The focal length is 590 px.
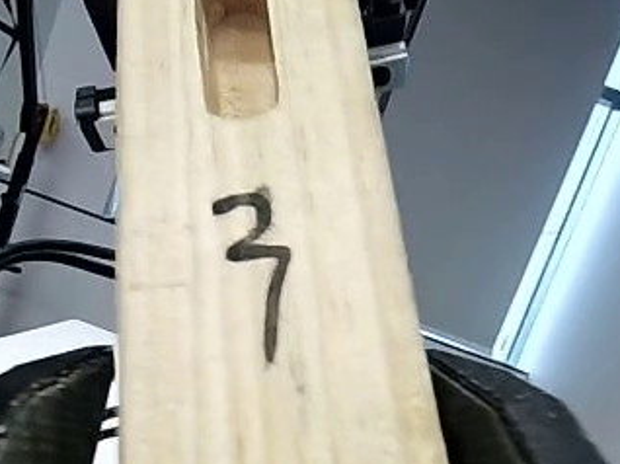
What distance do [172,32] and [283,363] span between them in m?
0.06

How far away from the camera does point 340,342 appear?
0.07 m

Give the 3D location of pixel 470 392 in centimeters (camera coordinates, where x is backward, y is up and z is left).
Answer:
(-7.7, -2.1, -2.1)

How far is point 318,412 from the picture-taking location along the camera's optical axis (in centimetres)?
7.0

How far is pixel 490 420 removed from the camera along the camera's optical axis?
0.07m

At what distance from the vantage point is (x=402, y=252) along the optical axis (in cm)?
8.2

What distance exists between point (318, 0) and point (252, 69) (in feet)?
0.05

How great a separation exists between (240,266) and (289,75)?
0.107 ft

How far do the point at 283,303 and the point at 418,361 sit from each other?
0.061 ft

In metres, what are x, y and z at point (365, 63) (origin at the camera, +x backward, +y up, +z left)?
(-0.096, 0.026, -0.008)

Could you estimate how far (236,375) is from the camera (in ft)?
0.24

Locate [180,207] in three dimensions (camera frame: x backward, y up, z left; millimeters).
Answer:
(-84, 3, 18)

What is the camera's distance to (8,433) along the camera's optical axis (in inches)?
2.50

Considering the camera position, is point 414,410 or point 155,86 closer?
point 414,410

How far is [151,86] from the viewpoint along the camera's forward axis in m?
0.09

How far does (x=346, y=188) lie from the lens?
0.282 ft

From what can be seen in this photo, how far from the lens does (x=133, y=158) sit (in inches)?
3.45

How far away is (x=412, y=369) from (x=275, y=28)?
0.192 ft

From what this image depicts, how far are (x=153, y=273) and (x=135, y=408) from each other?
18mm

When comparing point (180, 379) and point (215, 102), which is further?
point (215, 102)
